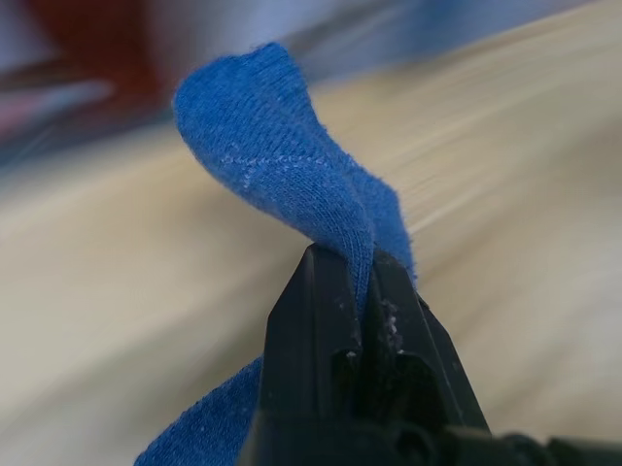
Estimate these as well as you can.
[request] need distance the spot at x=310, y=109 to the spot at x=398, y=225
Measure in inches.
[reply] My estimate is 2.0 inches.
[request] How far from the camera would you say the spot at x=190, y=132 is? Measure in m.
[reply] Depth: 0.090 meters.
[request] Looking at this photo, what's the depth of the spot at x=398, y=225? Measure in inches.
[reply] 5.0 inches.
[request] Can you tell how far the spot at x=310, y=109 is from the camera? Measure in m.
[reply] Around 0.098 meters.
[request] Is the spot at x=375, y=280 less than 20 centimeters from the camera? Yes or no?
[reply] yes
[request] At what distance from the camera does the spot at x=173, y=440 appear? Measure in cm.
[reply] Estimated at 9.5 centimeters.
